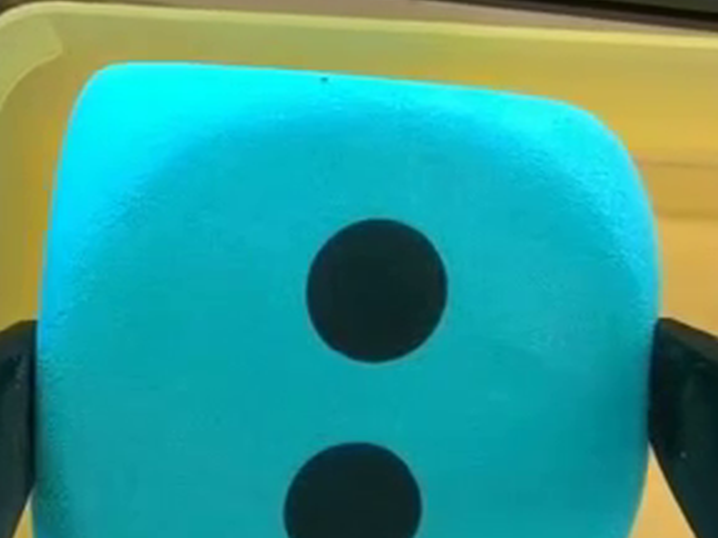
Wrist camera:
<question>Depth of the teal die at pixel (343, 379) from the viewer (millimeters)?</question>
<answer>97 mm.</answer>
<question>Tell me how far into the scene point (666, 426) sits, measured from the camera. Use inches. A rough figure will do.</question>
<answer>4 in.</answer>
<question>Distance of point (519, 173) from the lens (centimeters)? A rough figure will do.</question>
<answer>10 cm.</answer>
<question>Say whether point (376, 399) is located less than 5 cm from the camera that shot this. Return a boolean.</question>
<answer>False</answer>
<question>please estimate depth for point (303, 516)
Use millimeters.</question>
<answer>98 mm.</answer>
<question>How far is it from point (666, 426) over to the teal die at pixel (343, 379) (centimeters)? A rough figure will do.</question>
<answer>4 cm.</answer>
